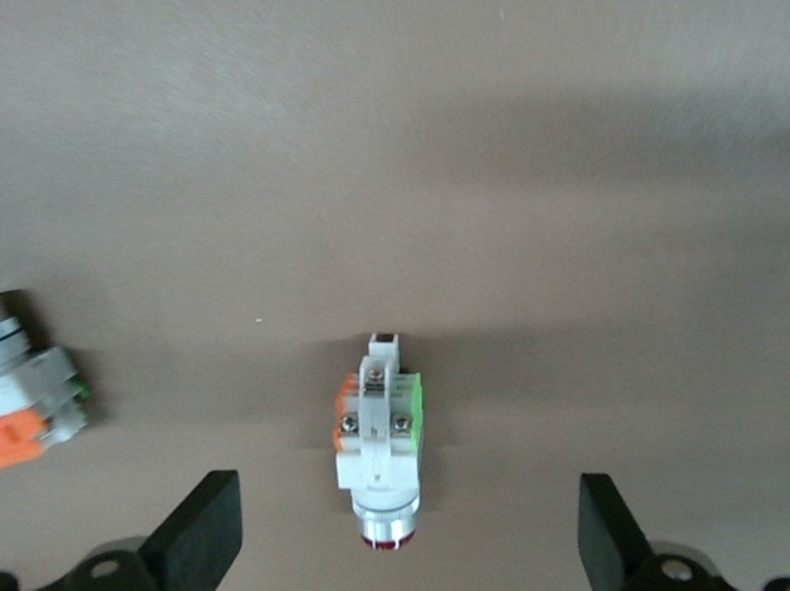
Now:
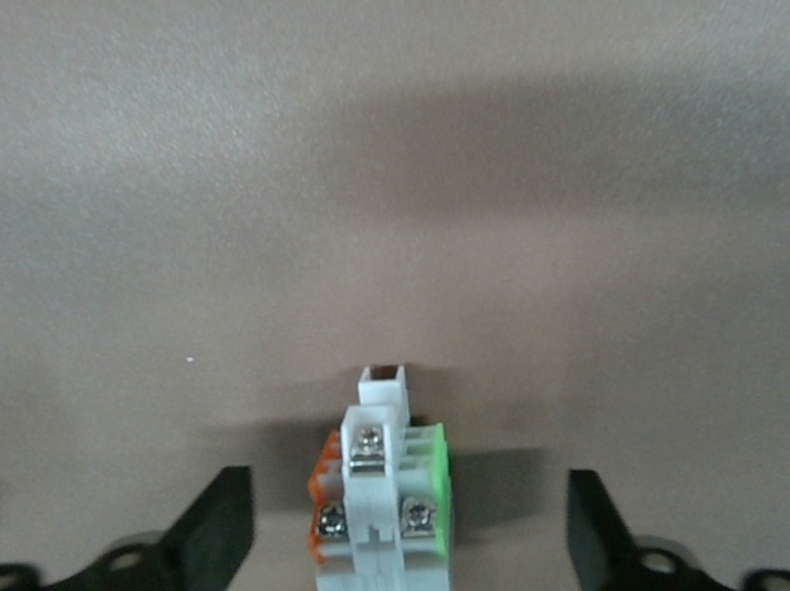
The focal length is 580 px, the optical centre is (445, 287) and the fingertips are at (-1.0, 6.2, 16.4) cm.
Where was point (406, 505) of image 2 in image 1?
[395, 417]
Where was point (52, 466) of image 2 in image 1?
[159, 382]
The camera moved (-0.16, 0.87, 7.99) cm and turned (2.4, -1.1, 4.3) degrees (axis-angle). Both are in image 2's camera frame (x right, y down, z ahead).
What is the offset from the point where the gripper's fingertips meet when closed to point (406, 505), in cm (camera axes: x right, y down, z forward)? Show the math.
In image 1: (395, 417)
Lens distortion: small
Without the rotation = (395, 417) rotated by (-2.4, 1.1, -4.3) degrees = (417, 446)
Disparity in y = 446 − 505 = -59 px
Pixels from centre = 446 − 287 = 159 px
Depth = (focal length × move down − pixels from centre × move ahead) ÷ disparity = (580 × 0.87 − 159 × 7.99) ÷ (-59) = (504.6 − 1270.41) ÷ (-59) = -765.81 ÷ (-59) = 13.0 cm
Right of the camera = (x − centre x) × depth ÷ focal length = (406 − 445) × 13.0 ÷ 580 = -0.9 cm
Down from the camera = (y − centre y) × depth ÷ focal length = (505 − 287) × 13.0 ÷ 580 = 4.9 cm
From the fingertips = (right, down, depth) − fingertips = (-0.9, 4.9, 13.0) − (-1.0, 6.2, 16.4) = (0.1, -1.3, -3.4) cm
Would closing now pinch that exact spot? maybe
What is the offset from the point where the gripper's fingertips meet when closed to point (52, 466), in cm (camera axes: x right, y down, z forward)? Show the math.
In image 1: (159, 382)
Lens distortion: small
Without the rotation = (159, 382) rotated by (-2.4, 1.1, -4.3) degrees = (179, 427)
Disparity in x = 179 − 52 = 127 px
Pixels from centre = 179 − 445 = -266 px
Depth = (focal length × move right − pixels from centre × move ahead) ÷ disparity = (580 × (-0.16) − (-266) × 7.99) ÷ 127 = (-92.8 − (-2125.34)) ÷ 127 = 2032.54 ÷ 127 = 16.0 cm
Right of the camera ≈ -11.0 cm
Down from the camera ≈ 5.0 cm
From the fingertips = (right, down, depth) − fingertips = (-11.0, 5.0, 16.0) − (-1.0, 6.2, 16.4) = (-10.0, -1.2, -0.4) cm
Would closing now pinch that exact spot? no
